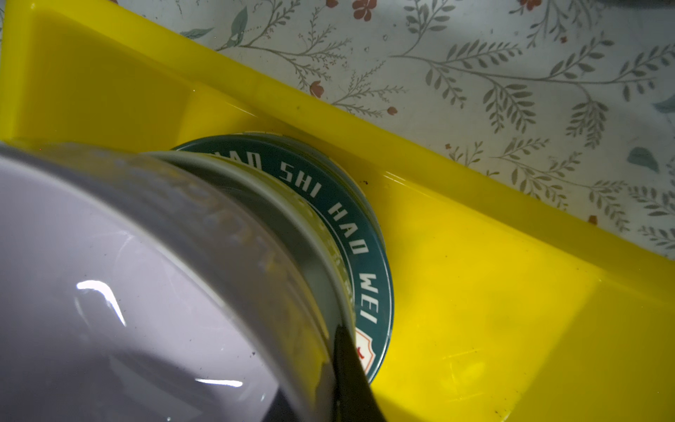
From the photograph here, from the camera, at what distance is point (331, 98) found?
179 mm

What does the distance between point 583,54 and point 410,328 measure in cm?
21.5

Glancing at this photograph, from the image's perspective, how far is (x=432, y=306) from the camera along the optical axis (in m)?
0.19

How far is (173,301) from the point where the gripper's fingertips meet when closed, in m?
0.06

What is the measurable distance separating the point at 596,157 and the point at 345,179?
17.7 cm

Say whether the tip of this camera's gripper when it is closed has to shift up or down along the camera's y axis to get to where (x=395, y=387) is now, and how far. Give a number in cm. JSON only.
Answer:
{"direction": "down", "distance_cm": 9.6}

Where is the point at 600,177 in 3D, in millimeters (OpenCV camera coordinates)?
(192, -18, 165)

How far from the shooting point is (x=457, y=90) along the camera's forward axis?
0.17 m

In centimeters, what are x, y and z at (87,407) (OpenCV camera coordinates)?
(-10.0, 8.0, 10.0)

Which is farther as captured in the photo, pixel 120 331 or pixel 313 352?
pixel 120 331

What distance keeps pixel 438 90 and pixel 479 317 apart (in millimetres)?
165

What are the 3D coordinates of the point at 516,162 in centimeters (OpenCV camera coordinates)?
(13.8, -2.9, 17.0)

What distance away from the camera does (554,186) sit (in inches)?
6.68

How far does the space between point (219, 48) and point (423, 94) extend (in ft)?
0.52

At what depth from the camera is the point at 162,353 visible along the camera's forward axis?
4.10 inches

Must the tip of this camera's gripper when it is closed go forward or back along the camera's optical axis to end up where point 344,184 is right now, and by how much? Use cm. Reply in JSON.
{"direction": "forward", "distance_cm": 4.7}

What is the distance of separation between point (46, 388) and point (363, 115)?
0.21 meters

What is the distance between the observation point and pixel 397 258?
0.19 meters

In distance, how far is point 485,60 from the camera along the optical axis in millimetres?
162

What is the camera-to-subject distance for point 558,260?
17.2cm

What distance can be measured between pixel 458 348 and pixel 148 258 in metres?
0.22

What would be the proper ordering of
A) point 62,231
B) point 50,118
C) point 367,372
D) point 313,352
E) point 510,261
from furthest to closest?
point 510,261 → point 367,372 → point 50,118 → point 62,231 → point 313,352

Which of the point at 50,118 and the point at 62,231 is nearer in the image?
the point at 62,231

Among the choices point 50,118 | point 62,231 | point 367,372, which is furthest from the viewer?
point 367,372

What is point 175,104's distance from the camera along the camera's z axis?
0.579ft

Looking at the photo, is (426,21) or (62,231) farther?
(426,21)

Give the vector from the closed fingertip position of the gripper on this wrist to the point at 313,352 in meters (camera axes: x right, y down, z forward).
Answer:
(-0.002, -0.012, -0.029)
